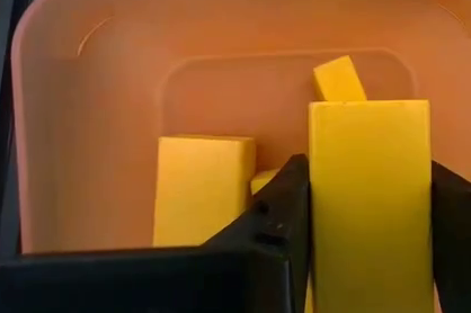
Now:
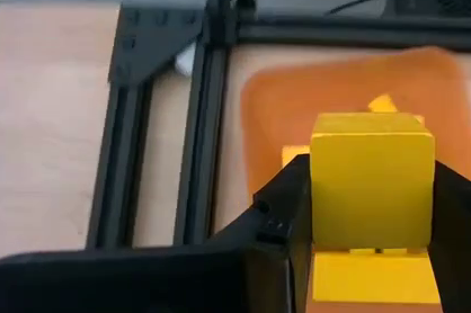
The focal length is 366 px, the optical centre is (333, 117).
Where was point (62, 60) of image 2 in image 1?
out of view
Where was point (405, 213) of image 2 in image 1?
moved
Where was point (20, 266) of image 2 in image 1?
on the gripper
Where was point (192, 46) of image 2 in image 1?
out of view
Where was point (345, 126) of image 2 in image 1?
moved
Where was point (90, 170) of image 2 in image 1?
out of view
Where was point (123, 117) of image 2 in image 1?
out of view
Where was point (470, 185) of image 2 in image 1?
on the gripper
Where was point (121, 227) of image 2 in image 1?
out of view
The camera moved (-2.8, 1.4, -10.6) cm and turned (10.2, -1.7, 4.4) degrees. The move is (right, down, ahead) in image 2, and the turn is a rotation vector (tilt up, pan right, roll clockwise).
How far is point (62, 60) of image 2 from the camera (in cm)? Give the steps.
Same point in image 1: out of view, so can't triangulate
Depth ≈ 27.4 cm
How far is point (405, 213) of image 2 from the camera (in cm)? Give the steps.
Same point in image 1: it moved, so can't triangulate
Depth ≈ 8.8 cm
